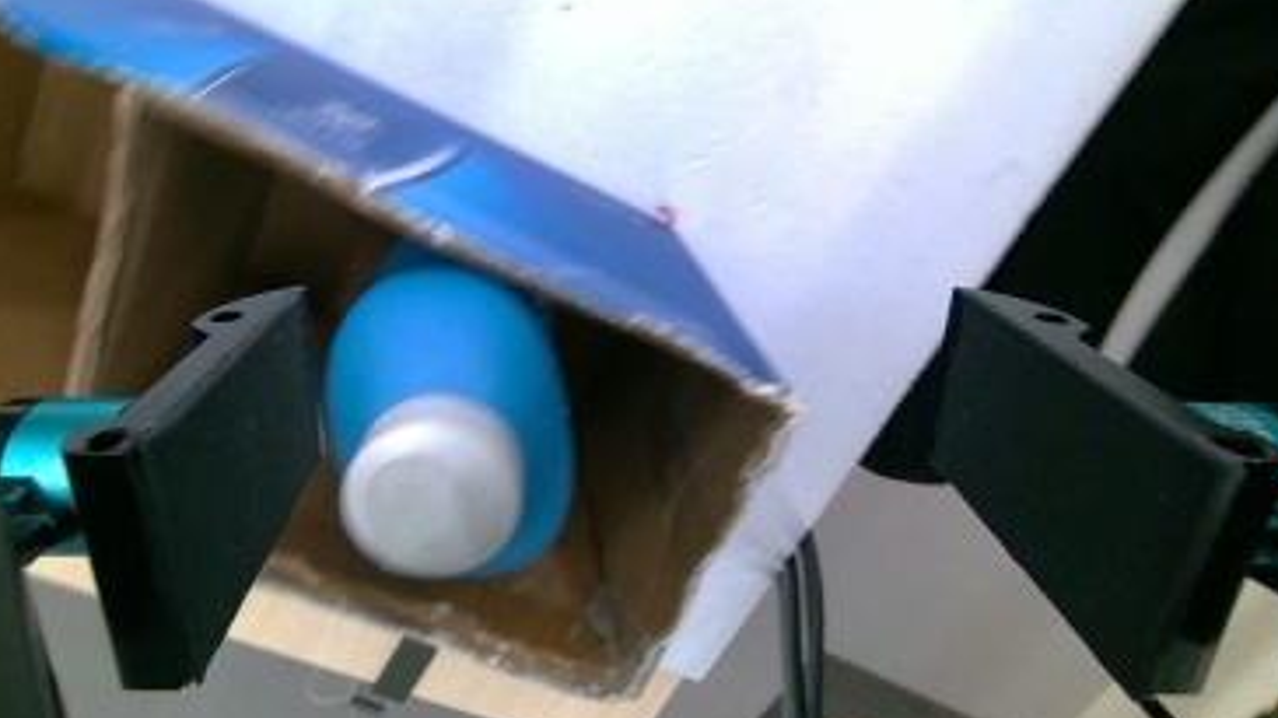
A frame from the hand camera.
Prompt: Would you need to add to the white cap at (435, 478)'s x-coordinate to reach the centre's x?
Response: yes

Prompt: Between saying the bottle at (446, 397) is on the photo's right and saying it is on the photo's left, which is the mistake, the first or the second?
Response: the first

